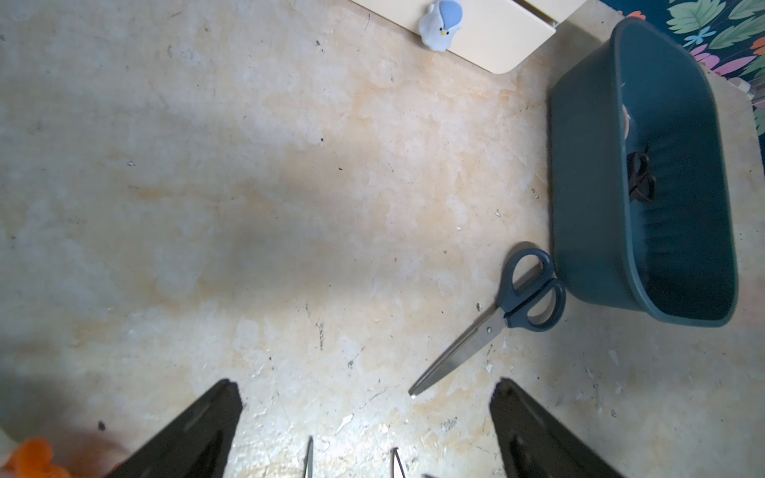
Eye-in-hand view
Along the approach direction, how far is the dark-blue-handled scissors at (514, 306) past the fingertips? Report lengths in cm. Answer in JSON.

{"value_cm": 11.0}

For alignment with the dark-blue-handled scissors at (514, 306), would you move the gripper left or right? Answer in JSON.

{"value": "right"}

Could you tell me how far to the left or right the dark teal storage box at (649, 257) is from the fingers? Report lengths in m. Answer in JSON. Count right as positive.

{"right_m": 0.291}

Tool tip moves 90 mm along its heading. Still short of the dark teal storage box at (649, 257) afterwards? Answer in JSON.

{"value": true}

